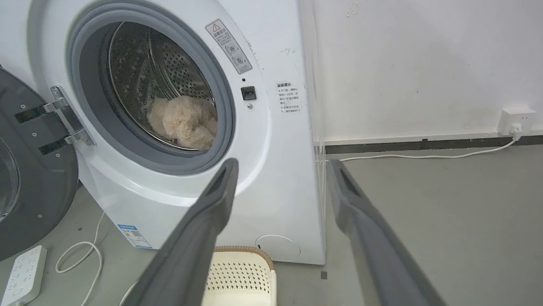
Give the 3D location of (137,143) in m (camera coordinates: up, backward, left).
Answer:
(0.023, -0.535, 0.321)

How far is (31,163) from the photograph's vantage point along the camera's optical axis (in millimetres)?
442

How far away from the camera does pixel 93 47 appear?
412mm

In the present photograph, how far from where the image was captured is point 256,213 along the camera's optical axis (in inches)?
19.48

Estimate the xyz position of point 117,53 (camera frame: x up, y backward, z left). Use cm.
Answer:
(21.6, -47.6, 33.2)

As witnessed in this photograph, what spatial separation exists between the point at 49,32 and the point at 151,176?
0.330 m

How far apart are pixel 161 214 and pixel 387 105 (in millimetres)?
837

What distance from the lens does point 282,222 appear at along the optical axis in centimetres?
49.6

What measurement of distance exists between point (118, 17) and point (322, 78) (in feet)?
2.169

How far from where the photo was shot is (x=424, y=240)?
58.9 centimetres

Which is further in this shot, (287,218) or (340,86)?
(340,86)

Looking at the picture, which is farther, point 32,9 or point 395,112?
point 395,112

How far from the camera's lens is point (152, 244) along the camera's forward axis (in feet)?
2.248

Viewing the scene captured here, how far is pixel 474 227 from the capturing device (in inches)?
23.10

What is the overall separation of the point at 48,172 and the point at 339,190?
624 millimetres

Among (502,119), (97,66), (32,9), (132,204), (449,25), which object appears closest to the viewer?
(32,9)

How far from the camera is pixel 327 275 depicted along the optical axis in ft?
1.858

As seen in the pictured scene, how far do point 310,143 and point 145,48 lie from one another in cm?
44.5

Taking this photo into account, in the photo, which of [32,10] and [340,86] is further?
[340,86]

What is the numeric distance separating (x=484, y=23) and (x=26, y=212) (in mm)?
1310

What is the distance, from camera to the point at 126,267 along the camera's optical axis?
70.1 cm

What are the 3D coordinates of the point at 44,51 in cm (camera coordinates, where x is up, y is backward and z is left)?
(19.2, -40.6, 42.9)

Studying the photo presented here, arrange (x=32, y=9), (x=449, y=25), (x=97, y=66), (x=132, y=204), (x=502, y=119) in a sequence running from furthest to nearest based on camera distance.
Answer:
(x=502, y=119) > (x=449, y=25) > (x=132, y=204) > (x=97, y=66) > (x=32, y=9)
